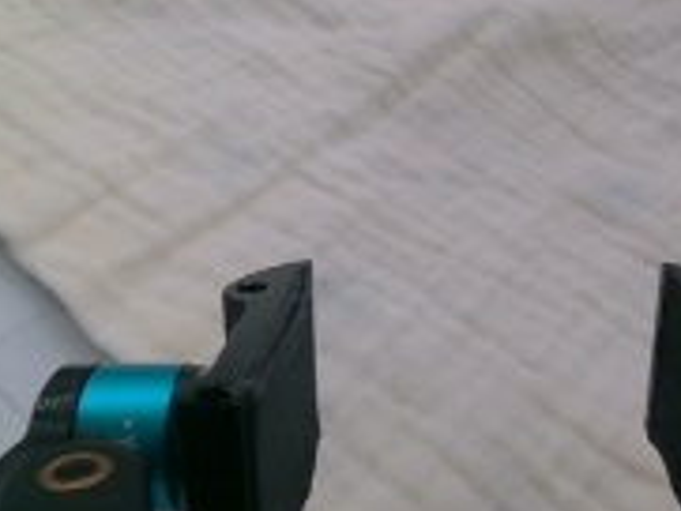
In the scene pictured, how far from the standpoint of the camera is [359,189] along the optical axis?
201 millimetres

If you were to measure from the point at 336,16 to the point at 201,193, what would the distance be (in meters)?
0.09

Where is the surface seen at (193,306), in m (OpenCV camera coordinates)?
(-0.030, 0.011, 0.172)

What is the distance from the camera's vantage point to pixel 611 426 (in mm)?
163

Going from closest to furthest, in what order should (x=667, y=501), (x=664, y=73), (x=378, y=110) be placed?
(x=667, y=501) < (x=378, y=110) < (x=664, y=73)

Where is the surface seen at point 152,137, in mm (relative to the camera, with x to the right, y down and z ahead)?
(-45, -29, 205)

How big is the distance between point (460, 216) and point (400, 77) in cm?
5.5

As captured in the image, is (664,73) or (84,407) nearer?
(84,407)

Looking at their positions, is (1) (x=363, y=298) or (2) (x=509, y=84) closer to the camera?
(1) (x=363, y=298)

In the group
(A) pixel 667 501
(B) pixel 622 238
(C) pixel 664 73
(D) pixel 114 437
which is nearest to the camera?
(D) pixel 114 437

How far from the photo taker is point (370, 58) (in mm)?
237

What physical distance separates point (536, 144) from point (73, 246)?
12.1cm

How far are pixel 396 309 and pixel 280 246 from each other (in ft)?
0.10

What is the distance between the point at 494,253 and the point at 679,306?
3.73 inches

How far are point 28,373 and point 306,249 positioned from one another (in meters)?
0.06

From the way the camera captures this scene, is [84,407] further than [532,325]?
No

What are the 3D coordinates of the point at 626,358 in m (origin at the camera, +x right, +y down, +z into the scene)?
(0.063, 0.023, 0.175)

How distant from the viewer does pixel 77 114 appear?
207 mm

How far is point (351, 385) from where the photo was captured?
163 millimetres

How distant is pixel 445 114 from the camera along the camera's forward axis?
0.737ft

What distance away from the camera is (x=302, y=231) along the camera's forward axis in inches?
7.46

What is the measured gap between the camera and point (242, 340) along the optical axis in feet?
0.28

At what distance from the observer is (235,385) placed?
0.246 ft
